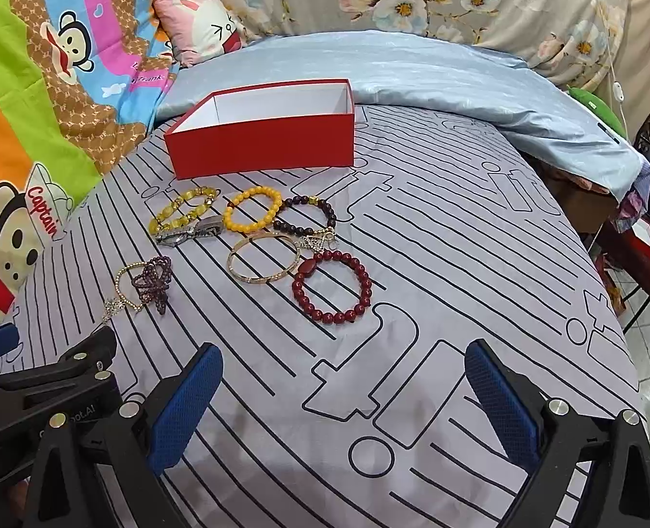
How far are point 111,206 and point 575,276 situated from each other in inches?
21.29

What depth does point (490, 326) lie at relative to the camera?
0.19m

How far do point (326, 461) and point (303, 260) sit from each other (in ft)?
0.51

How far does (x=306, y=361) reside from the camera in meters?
0.19

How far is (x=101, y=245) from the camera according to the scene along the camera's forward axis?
0.899 ft

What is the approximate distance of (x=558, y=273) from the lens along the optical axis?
0.21 m

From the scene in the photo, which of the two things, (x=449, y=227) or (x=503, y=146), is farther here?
(x=503, y=146)

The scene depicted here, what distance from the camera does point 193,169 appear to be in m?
0.34

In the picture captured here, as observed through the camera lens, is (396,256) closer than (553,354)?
No

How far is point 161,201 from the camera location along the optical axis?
12.44 inches

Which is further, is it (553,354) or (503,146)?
(503,146)

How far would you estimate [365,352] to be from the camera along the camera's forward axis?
0.19 metres

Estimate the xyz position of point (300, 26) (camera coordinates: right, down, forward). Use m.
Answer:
(-0.123, -0.992, 0.963)

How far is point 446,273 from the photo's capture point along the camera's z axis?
0.23m

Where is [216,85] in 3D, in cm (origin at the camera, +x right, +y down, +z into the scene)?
(-24.4, -38.9, 54.4)

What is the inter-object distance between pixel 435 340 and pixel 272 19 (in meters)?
1.34

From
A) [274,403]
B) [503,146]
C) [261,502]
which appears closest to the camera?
[261,502]

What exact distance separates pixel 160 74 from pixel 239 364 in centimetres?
78.7

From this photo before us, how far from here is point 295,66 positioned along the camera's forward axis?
2.031 ft

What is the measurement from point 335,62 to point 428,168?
0.52 meters

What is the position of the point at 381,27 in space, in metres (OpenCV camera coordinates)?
(0.216, -0.979, 0.939)

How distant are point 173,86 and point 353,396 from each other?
82.4cm

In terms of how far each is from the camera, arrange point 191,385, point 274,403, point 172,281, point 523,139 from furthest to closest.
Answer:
point 523,139, point 172,281, point 274,403, point 191,385
